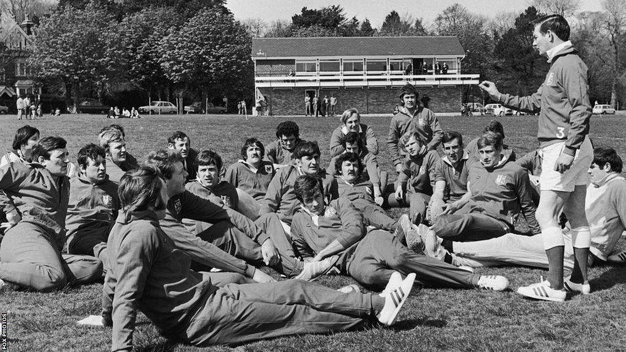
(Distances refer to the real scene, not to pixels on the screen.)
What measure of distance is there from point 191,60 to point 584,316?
63479 mm

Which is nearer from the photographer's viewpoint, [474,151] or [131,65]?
[474,151]

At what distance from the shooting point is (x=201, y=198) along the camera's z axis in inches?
273

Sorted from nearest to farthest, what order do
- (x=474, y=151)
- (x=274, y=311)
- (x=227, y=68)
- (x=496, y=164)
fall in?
(x=274, y=311) → (x=496, y=164) → (x=474, y=151) → (x=227, y=68)

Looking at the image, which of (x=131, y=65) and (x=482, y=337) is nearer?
(x=482, y=337)

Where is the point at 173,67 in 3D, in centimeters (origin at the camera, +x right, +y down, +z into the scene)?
(-1437, -1121, 6650)

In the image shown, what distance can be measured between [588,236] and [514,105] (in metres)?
1.47

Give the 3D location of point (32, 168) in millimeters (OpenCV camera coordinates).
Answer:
(-3179, -80, 7301)

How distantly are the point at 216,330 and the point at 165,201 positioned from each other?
101cm

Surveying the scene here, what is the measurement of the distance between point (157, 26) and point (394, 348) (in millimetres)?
72120

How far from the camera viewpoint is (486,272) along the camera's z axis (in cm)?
713

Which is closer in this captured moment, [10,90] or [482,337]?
[482,337]

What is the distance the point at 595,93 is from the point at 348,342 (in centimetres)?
8048

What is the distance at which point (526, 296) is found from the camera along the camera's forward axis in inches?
235

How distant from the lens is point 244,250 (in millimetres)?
7098

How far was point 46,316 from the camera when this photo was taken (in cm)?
569

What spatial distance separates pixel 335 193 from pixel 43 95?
72.0 m

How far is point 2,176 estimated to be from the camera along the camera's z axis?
23.3 feet

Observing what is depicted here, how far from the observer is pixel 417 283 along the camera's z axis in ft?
20.9

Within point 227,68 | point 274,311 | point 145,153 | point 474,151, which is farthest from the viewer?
point 227,68

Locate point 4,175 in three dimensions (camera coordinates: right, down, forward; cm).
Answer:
(-341, 0, 712)

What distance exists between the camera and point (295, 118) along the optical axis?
39156 mm

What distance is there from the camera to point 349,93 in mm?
63219
